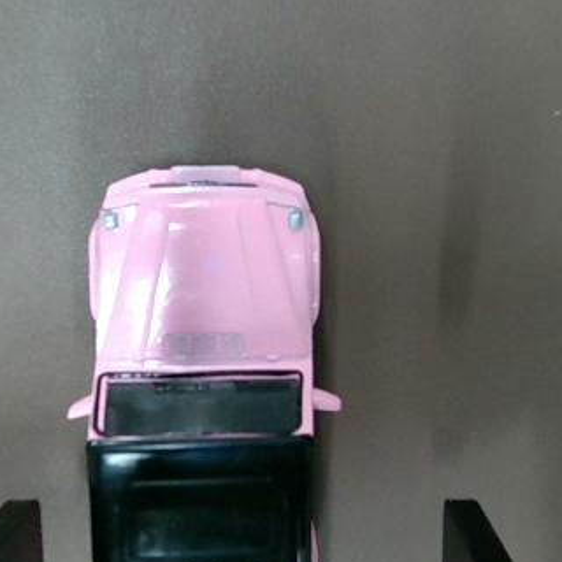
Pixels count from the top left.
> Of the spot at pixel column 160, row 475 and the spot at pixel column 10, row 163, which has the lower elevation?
The spot at pixel column 10, row 163
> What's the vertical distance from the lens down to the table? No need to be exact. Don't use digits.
Sixteen centimetres
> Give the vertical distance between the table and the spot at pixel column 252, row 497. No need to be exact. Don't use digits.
Four centimetres
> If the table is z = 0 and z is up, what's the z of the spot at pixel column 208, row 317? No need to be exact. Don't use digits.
Three centimetres
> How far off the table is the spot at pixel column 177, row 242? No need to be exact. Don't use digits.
Three centimetres
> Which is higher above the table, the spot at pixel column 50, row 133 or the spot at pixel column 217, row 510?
The spot at pixel column 217, row 510
